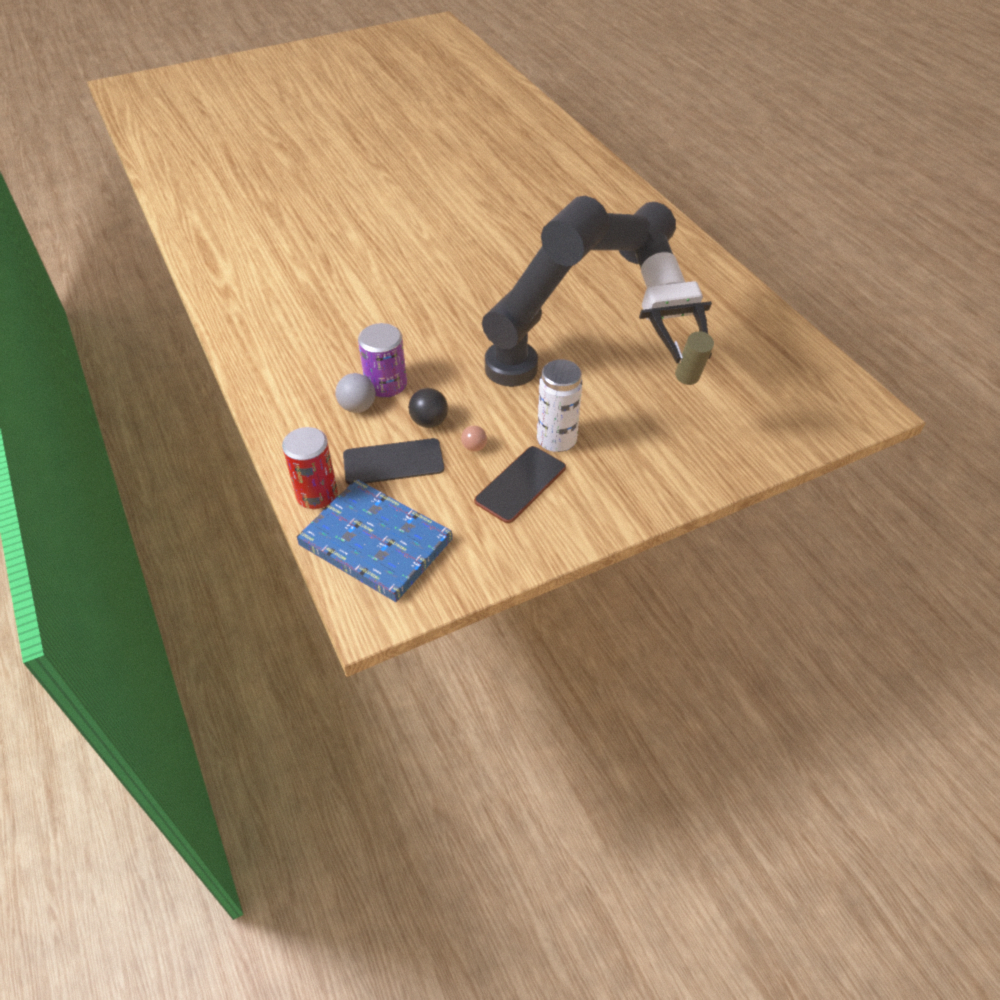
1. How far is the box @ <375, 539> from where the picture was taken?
1.29 meters.
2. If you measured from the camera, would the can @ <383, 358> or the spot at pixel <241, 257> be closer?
That's the can @ <383, 358>.
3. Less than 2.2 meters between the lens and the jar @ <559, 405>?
yes
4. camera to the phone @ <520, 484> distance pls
Roughly 1.38 meters.
